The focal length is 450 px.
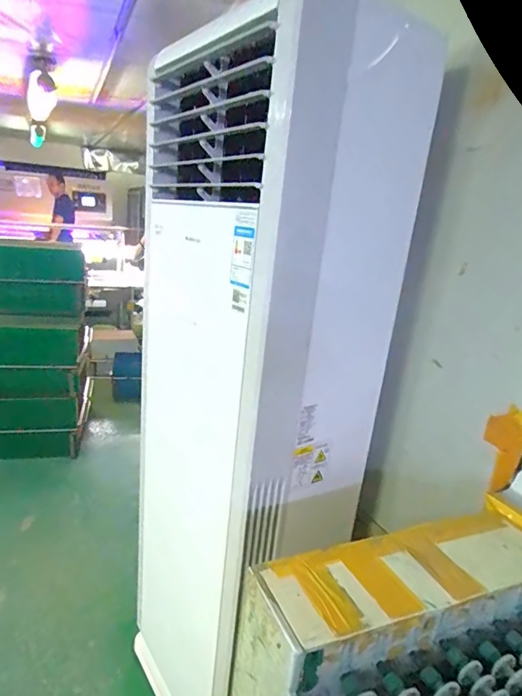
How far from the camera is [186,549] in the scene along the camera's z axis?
5.112ft

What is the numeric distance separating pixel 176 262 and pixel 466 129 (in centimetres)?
75.8

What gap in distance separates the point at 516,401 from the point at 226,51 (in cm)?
88.8

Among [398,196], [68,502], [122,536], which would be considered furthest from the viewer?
[68,502]

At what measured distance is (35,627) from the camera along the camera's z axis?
5.433 ft

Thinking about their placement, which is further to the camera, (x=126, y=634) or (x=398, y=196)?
(x=126, y=634)

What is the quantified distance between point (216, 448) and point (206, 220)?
2.620 ft

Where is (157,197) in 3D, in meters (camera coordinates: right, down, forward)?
(-0.268, -0.381, 1.141)

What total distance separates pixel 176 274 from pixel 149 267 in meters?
0.083

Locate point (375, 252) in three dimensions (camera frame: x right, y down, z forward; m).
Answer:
(0.225, -0.190, 0.931)

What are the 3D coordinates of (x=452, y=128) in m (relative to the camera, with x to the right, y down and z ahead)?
(0.410, -0.475, 1.032)

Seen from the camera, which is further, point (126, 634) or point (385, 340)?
point (126, 634)

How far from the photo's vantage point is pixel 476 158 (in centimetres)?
99.2

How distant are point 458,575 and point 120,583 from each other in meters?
1.704

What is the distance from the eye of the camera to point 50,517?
7.526 feet

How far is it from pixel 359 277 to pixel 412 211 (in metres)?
0.178

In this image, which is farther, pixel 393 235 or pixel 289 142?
pixel 393 235

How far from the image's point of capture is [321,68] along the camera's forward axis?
0.723 metres

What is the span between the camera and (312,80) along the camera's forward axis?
726mm

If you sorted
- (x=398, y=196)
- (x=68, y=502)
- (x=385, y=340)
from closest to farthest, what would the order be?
(x=398, y=196)
(x=385, y=340)
(x=68, y=502)

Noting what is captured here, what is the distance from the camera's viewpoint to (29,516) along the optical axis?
2.255 metres

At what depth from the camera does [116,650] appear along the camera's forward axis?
1636 mm

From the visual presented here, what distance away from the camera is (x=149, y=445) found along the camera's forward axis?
5.134 ft
